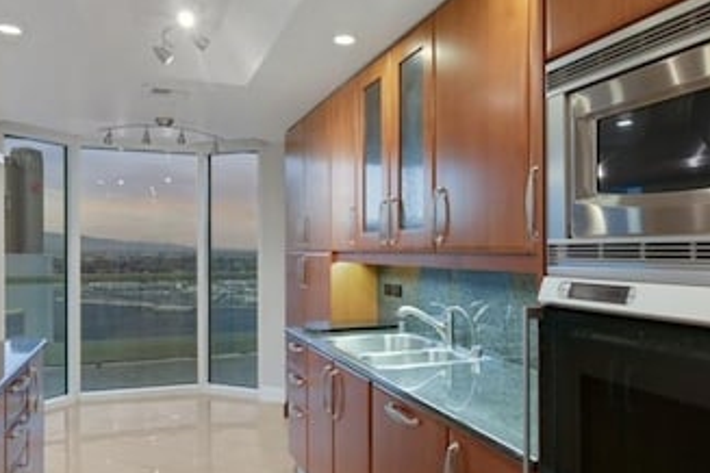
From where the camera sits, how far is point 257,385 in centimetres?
575

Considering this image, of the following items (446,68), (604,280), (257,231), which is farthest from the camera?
(257,231)

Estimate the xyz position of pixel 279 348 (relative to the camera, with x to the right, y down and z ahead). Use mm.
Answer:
(-708, 1047, 5597)

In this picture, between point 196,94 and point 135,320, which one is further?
point 135,320

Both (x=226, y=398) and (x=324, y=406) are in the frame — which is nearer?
(x=324, y=406)

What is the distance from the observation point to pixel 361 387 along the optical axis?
2.57 metres

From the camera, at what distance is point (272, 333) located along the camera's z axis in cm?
562

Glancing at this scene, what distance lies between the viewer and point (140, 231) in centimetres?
589

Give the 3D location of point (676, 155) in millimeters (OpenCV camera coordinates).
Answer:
(547, -138, 1016)

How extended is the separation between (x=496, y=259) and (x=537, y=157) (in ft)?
1.74

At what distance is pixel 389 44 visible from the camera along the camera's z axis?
2880 millimetres

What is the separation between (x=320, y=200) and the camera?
13.4 feet

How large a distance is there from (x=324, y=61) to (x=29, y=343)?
2.25 m

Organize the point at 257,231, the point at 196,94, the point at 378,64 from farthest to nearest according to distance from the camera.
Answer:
1. the point at 257,231
2. the point at 196,94
3. the point at 378,64

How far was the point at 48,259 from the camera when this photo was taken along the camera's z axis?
18.0 feet

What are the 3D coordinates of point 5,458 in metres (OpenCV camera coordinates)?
(-1.44, 0.92, 2.48)

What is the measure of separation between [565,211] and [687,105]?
0.34 metres

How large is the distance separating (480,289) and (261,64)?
1671 mm

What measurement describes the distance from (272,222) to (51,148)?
2063 millimetres

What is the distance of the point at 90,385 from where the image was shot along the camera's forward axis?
567 cm

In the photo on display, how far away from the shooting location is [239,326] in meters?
5.91

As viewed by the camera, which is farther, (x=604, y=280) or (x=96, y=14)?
(x=96, y=14)

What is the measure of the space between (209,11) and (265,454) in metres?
2.91
